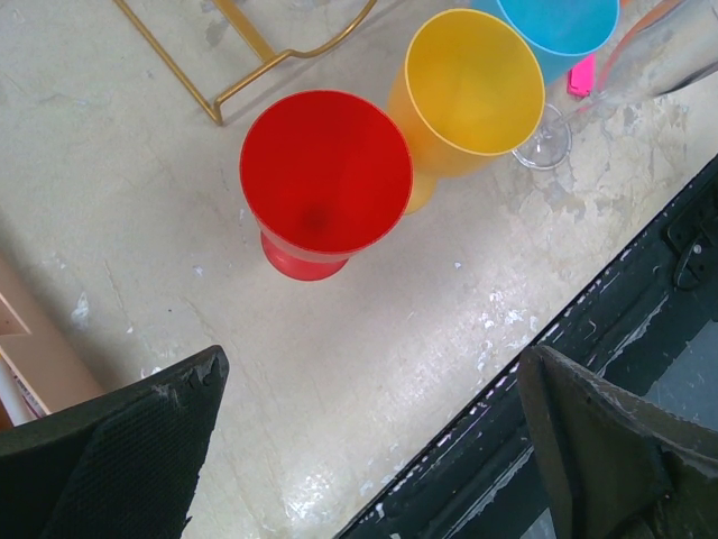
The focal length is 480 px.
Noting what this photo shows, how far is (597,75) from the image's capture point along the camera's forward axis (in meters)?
0.460

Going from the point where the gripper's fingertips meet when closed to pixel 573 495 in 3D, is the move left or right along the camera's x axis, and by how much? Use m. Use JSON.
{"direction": "right", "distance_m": 0.043}

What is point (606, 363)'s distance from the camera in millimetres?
427

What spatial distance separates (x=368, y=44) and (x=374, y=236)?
259 mm

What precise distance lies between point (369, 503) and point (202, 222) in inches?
10.15

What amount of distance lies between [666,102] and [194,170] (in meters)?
0.473

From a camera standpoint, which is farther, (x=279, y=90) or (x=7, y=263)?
(x=279, y=90)

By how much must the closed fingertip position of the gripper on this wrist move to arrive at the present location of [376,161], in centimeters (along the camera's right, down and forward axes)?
(0.3, -8.7, 12.2)

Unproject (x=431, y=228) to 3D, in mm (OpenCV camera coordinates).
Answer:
(64, -36, 418)

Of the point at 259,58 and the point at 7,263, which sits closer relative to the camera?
the point at 7,263

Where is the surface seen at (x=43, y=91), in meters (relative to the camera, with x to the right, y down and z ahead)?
(-0.230, -0.130, 0.375)

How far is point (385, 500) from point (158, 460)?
314mm

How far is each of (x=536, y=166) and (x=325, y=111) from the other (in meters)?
0.266

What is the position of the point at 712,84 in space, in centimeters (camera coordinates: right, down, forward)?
(39.2, -20.5, 49.4)

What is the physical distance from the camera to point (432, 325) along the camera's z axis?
409 mm

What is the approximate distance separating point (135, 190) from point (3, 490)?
0.342 meters

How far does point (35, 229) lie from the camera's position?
36.5cm

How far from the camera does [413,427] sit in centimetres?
39.6

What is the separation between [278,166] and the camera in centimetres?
27.4

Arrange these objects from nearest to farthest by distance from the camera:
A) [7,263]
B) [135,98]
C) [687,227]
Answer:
[7,263] → [135,98] → [687,227]

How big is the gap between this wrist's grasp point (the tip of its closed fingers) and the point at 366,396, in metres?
0.256

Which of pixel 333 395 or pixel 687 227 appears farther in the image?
pixel 687 227

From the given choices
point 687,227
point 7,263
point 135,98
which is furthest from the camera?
point 687,227

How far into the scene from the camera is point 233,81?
401mm

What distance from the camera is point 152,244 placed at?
1.237 feet

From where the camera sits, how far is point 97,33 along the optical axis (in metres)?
0.387

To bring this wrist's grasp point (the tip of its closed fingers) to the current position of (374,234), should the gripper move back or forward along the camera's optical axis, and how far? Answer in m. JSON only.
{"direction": "forward", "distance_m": 0.095}
